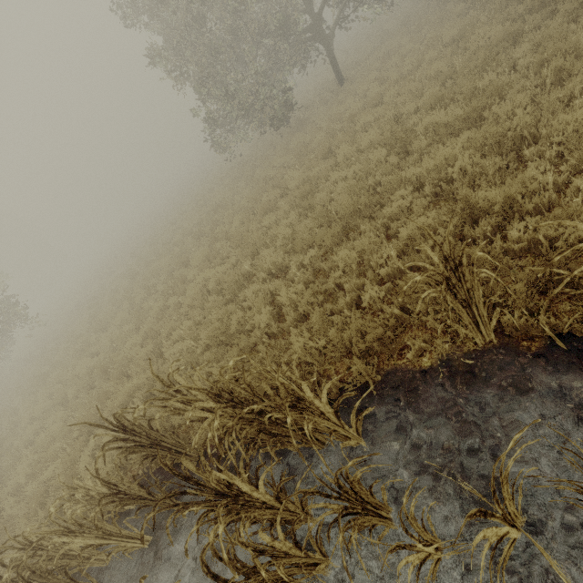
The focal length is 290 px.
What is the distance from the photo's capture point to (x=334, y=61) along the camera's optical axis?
1567cm

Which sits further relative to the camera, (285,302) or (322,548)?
(285,302)

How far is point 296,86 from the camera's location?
31.3 m

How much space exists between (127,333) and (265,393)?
918 centimetres

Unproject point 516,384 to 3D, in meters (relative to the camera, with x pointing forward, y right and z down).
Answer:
(3.04, 2.35, 0.97)

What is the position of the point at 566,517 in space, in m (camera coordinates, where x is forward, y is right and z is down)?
(2.35, 2.21, 1.82)

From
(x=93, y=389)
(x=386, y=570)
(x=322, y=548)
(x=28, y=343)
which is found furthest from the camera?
(x=28, y=343)

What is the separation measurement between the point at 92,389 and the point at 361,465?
10.3 meters

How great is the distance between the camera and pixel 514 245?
3885 millimetres

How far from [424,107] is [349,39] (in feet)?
108

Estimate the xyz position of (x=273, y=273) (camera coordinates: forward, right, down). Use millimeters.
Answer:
(7578, -462, -462)

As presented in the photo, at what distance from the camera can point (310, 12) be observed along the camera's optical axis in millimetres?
14734

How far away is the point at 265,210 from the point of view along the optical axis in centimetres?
1066

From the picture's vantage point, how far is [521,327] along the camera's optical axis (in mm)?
3209

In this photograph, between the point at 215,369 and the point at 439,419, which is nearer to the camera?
the point at 439,419

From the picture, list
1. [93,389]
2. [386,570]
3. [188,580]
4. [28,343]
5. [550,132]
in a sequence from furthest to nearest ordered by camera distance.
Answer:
[28,343] → [93,389] → [550,132] → [188,580] → [386,570]

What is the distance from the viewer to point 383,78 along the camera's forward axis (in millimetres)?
12234

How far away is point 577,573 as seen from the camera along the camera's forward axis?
2164 mm

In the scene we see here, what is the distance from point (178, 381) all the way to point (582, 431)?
4.28 metres

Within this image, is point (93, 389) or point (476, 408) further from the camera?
point (93, 389)

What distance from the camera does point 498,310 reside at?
2.82 metres

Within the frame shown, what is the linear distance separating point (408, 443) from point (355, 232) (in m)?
4.29
